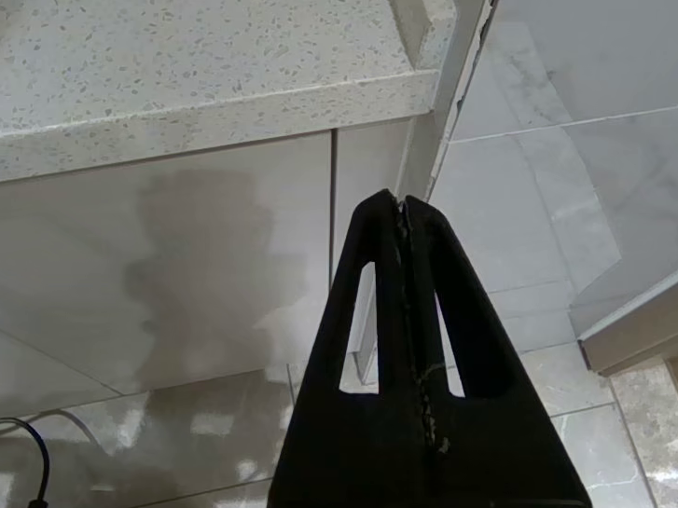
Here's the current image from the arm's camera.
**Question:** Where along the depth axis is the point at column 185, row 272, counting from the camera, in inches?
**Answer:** 23.5 inches.

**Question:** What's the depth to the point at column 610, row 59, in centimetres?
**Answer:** 34.2 centimetres.

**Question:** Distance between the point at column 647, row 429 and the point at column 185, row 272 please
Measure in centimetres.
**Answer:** 103.3 centimetres.

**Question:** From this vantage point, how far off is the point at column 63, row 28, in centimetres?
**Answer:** 33.6 centimetres.

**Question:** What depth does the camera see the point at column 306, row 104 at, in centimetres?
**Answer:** 34.0 centimetres.

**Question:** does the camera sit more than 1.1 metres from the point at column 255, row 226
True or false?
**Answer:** False.

